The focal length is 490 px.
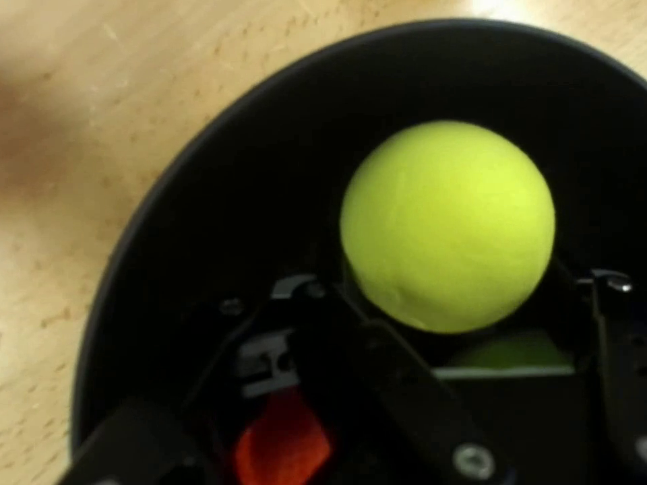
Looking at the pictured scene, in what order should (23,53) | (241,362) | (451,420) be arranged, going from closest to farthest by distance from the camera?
1. (451,420)
2. (241,362)
3. (23,53)

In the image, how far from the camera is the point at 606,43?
0.605ft

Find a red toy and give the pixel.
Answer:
[283, 444]

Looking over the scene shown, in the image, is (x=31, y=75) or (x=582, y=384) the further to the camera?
(x=31, y=75)

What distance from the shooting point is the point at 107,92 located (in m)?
0.152

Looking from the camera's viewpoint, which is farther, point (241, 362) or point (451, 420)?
point (241, 362)

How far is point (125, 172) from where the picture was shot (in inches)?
6.07

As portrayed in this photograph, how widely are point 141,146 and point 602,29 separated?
17.3 cm

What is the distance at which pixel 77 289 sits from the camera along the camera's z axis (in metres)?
0.153

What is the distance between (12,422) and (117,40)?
0.116m

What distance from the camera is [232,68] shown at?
159 millimetres

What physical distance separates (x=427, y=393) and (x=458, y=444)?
0.011 meters

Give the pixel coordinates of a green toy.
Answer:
(512, 351)

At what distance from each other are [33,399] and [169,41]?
0.114 m

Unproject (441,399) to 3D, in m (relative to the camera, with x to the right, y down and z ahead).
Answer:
(0.019, 0.025, 0.077)

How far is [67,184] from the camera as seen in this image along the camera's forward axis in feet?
0.497

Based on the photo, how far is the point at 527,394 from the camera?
86 mm

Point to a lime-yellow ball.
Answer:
(448, 215)

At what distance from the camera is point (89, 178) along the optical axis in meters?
0.153

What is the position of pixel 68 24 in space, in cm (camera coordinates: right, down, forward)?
(-7.3, -6.3, 15.0)
